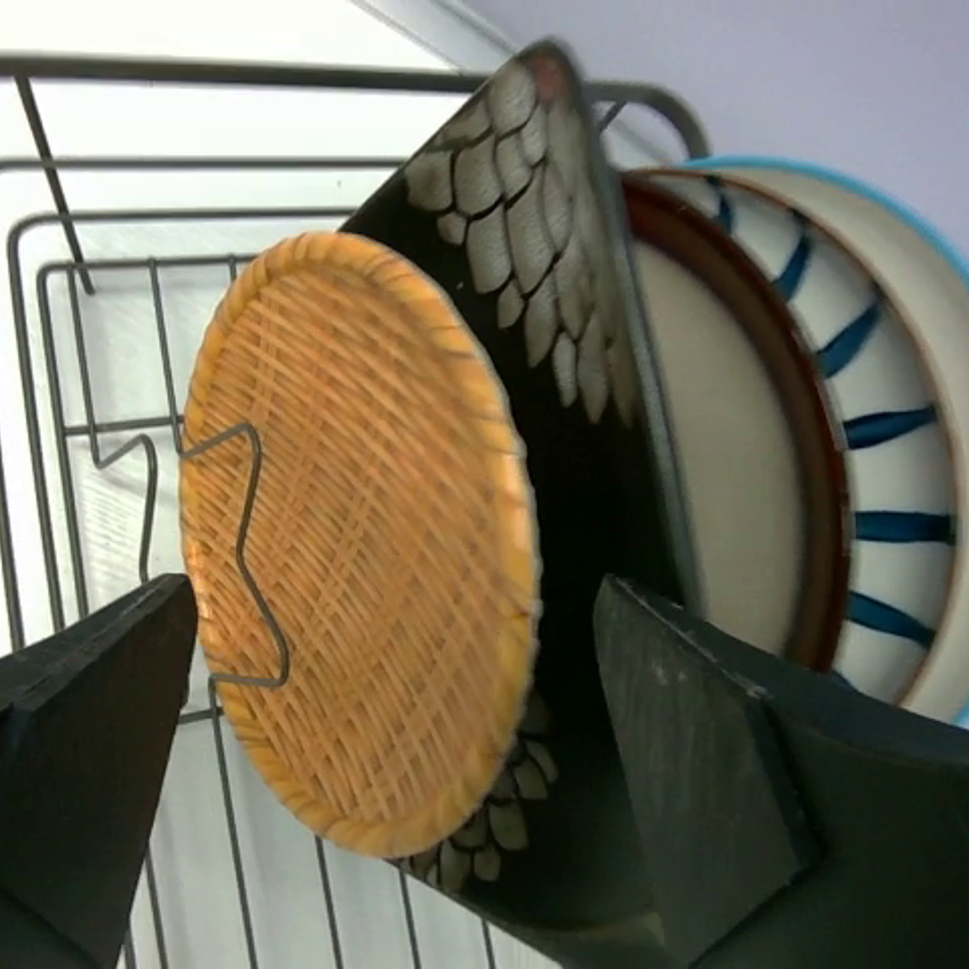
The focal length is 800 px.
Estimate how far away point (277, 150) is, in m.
0.342
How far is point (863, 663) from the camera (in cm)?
20.2
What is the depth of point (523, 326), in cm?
17.9
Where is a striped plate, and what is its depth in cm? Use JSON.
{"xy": [903, 447], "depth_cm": 19.1}
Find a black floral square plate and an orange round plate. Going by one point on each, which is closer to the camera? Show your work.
Black floral square plate: at (560, 303), depth ≈ 16.6 cm
Orange round plate: at (360, 548), depth ≈ 21.2 cm
Comparison: 16.6 < 21.2
Answer: black floral square plate
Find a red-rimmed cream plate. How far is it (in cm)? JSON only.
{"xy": [741, 465], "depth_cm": 18.0}
